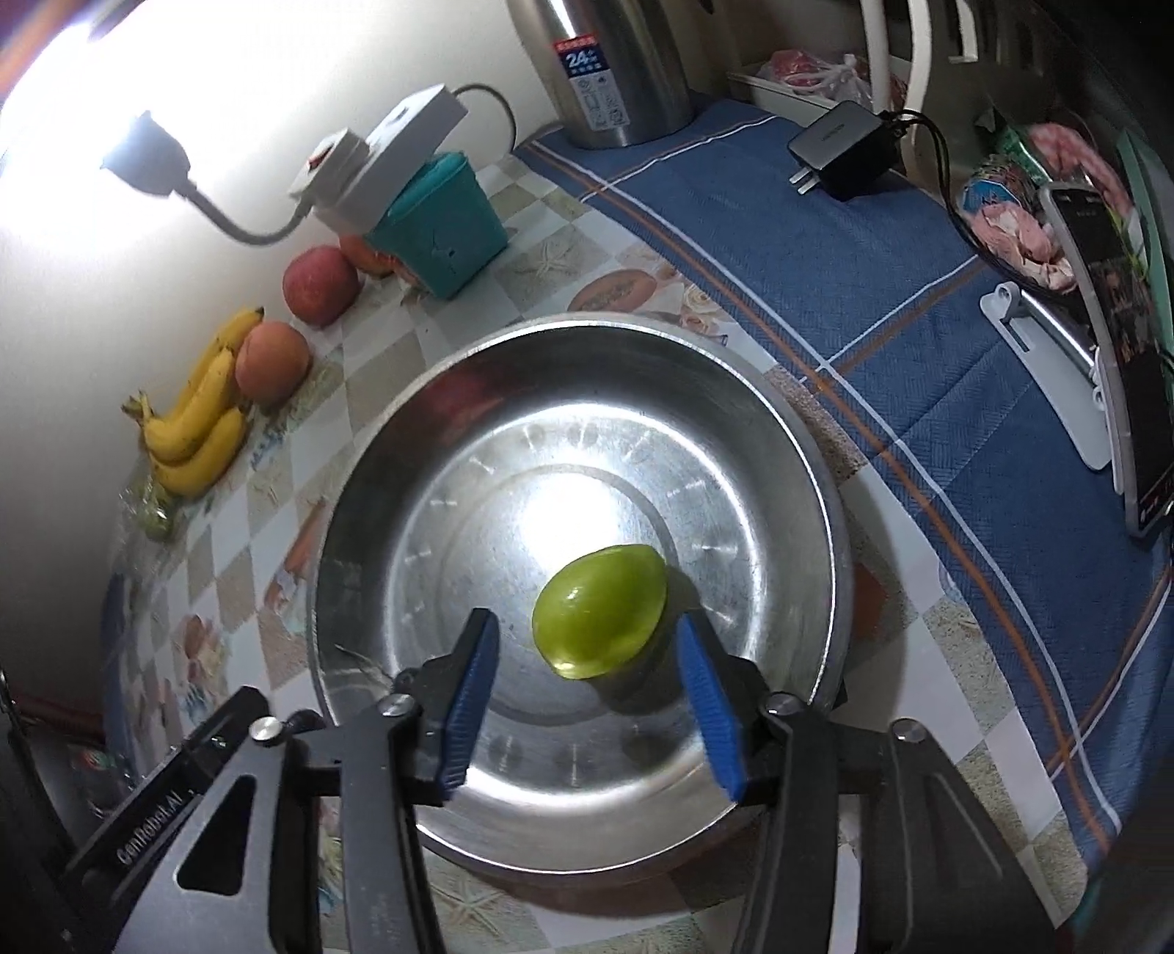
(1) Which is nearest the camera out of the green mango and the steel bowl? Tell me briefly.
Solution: Closer: the green mango
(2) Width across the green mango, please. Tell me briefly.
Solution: About 0.051 m.
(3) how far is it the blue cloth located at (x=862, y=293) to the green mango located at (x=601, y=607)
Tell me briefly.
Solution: I'd say 0.204 m.
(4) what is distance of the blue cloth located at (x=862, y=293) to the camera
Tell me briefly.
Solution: The blue cloth located at (x=862, y=293) sits about 0.183 m away.
